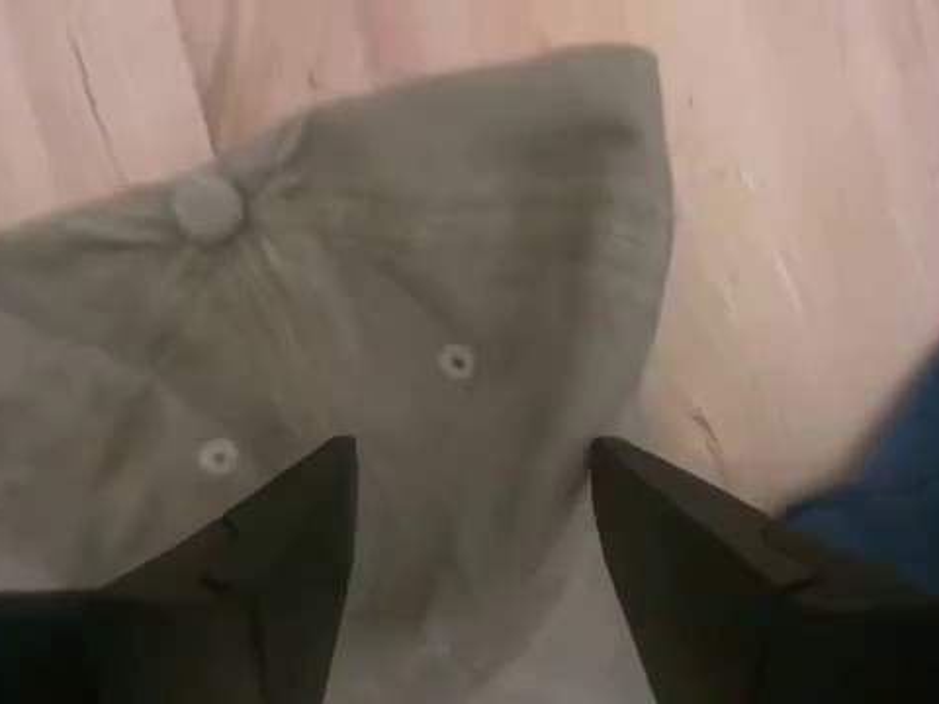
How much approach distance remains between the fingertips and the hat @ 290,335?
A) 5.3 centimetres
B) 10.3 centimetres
A)
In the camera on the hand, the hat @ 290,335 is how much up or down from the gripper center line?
up 0.5 centimetres
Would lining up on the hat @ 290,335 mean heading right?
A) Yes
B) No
B)
